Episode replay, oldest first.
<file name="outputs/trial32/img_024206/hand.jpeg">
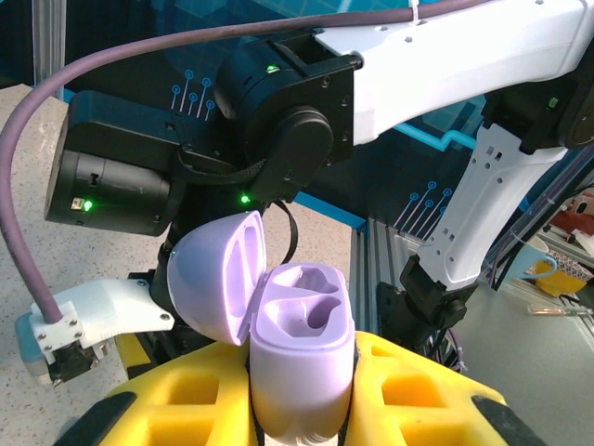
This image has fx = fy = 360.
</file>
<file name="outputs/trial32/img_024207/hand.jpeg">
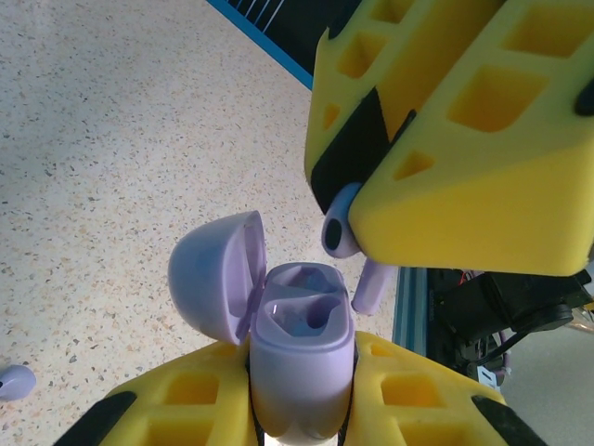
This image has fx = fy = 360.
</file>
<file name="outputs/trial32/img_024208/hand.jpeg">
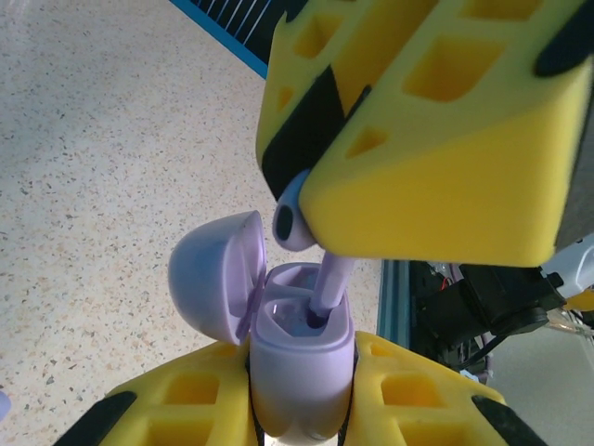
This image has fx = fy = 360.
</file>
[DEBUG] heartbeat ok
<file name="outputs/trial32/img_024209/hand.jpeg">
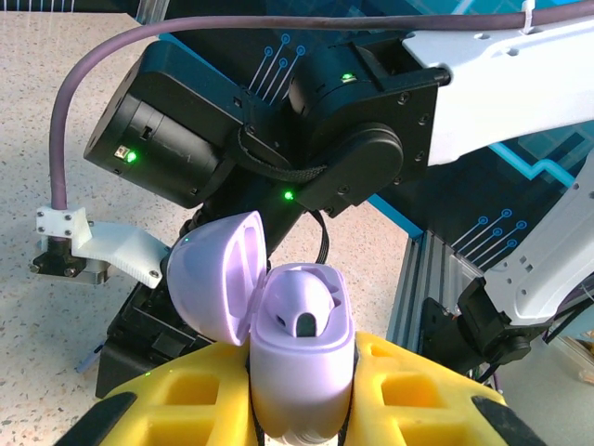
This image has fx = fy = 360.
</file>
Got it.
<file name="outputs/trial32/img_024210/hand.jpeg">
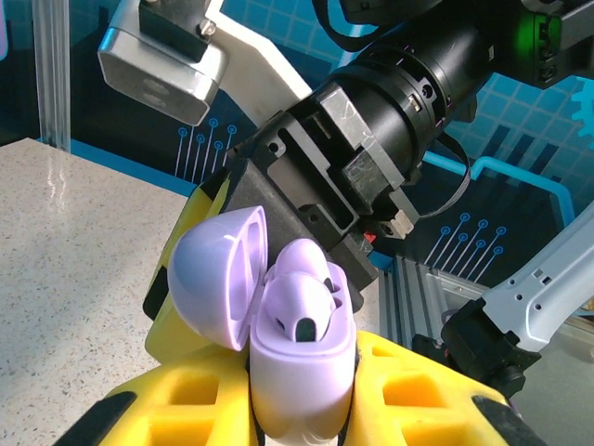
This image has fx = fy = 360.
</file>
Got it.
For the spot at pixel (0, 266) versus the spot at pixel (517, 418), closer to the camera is the spot at pixel (517, 418).
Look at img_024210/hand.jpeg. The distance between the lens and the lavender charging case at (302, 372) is 6 cm.
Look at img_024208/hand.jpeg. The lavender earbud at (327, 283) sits 7 cm from the camera.
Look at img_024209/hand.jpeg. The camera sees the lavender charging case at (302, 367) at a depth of 6 cm.
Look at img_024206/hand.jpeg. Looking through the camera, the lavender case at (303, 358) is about 6 cm away.
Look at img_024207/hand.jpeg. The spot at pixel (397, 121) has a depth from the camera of 8 cm.
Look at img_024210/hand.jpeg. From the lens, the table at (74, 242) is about 49 cm away.
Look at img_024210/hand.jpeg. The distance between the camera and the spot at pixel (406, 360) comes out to 7 cm.
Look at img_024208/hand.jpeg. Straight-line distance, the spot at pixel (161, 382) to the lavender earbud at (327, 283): 4 cm.
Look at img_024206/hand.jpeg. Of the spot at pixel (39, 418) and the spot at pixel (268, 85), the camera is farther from the spot at pixel (39, 418).
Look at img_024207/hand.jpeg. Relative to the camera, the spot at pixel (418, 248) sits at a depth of 6 cm.
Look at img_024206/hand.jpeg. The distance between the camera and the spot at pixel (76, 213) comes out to 18 cm.
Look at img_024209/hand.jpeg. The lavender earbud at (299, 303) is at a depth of 6 cm.
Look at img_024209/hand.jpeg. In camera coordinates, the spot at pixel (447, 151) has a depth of 19 cm.
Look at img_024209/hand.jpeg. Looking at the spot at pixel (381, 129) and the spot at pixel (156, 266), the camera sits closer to the spot at pixel (381, 129).
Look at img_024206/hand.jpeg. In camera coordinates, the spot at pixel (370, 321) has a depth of 56 cm.
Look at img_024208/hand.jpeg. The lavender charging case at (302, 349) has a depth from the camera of 6 cm.
